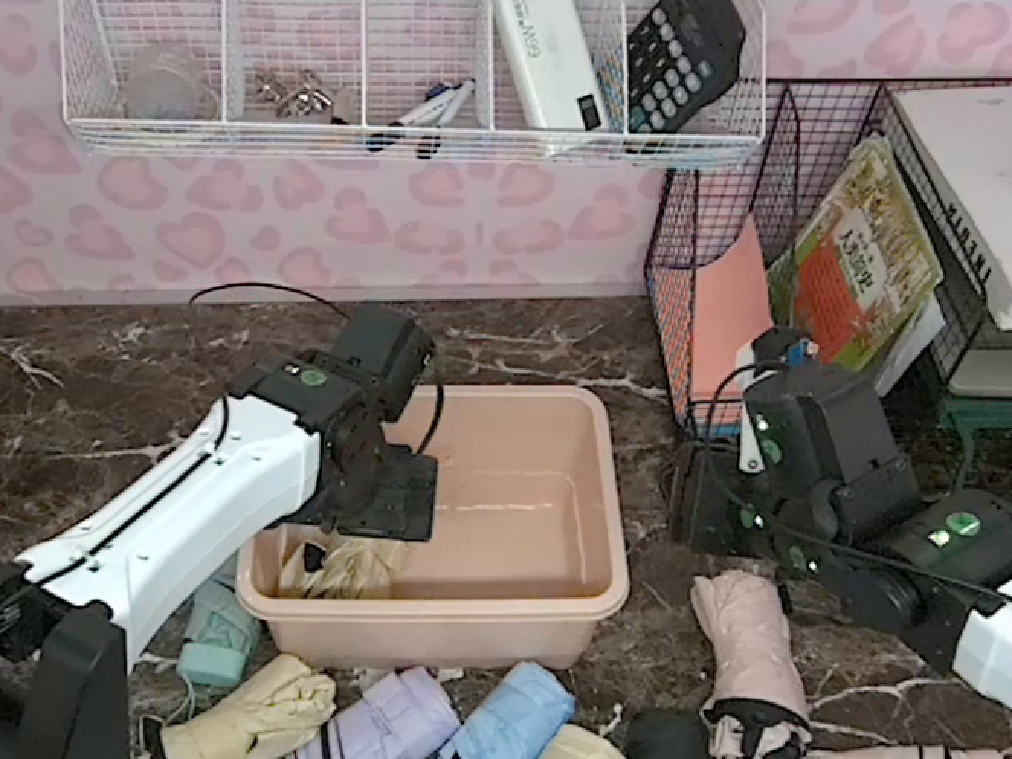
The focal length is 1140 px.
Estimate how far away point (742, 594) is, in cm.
93.9
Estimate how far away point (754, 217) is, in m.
1.187
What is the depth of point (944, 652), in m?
0.552
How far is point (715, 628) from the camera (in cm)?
93.6
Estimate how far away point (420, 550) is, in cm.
102.4
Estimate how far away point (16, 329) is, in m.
1.221
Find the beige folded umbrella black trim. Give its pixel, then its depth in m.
(289, 698), 0.871 m
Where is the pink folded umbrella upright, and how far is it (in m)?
(756, 717), 0.872 m
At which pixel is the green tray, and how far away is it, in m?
(968, 416), 0.997 m
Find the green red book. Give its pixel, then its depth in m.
(866, 257), 1.036 m
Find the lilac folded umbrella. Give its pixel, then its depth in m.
(380, 729), 0.883 m
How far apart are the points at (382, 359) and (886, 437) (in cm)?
30.2
